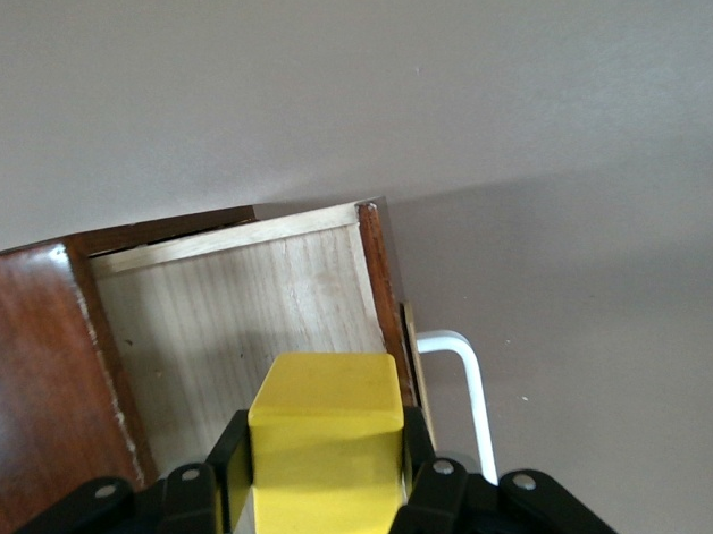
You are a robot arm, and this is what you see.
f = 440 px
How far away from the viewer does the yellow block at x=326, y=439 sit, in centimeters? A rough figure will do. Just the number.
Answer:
14
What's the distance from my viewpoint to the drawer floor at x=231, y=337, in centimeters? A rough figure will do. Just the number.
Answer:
22
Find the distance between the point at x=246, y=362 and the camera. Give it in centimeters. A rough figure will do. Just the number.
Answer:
22
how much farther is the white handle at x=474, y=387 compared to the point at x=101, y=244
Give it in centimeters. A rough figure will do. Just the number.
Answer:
4
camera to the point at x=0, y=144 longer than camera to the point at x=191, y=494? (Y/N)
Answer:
Y.
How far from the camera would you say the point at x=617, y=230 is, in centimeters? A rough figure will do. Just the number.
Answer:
35
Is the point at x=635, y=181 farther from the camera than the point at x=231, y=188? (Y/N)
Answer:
N.
